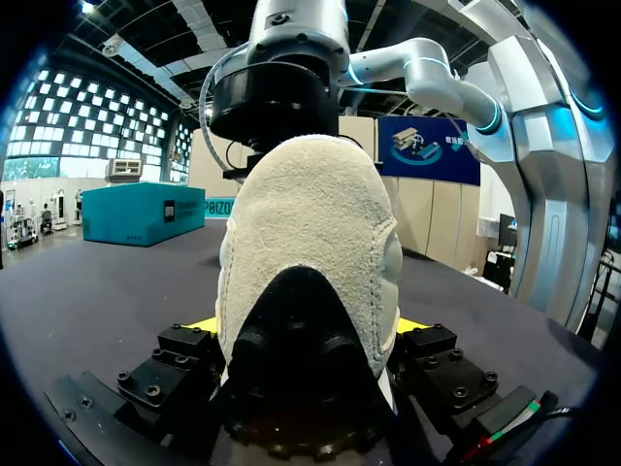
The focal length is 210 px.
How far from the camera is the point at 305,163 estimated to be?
6.2cm

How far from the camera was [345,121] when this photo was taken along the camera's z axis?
6.485 ft

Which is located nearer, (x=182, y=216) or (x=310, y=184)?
(x=310, y=184)

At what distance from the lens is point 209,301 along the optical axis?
0.602ft

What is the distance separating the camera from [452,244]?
216.5 cm

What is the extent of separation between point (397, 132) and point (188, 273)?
206.8 centimetres

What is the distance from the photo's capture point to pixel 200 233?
0.546m

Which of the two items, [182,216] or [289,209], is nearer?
[289,209]

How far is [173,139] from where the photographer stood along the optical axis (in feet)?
16.789

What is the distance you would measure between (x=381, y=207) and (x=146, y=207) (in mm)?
464

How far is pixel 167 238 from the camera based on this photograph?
43.5cm

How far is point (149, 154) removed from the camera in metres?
4.515

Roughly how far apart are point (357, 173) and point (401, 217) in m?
2.356

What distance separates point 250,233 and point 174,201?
0.526 metres

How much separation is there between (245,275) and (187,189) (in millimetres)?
602

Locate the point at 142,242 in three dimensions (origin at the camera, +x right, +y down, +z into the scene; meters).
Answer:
(-0.364, 0.009, 0.340)

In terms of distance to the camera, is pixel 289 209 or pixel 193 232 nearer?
pixel 289 209

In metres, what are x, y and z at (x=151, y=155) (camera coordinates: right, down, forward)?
(-4.841, -2.533, 4.585)

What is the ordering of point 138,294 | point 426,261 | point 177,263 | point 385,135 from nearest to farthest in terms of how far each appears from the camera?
point 138,294 < point 177,263 < point 426,261 < point 385,135

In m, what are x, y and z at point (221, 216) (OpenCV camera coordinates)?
(-0.710, -0.170, 1.567)

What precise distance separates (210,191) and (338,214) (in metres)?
2.737

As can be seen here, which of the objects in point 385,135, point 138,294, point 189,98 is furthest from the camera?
point 189,98

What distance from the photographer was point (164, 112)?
4510mm
